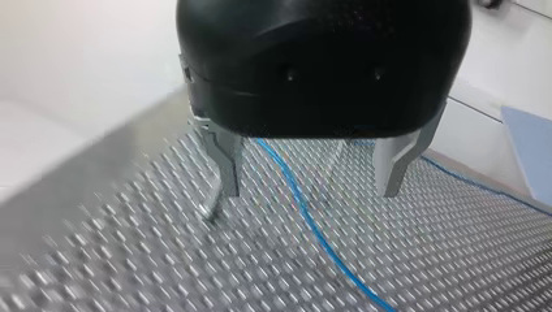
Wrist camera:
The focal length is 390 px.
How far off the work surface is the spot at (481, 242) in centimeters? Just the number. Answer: 0.0
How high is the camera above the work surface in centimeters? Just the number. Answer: 23.2
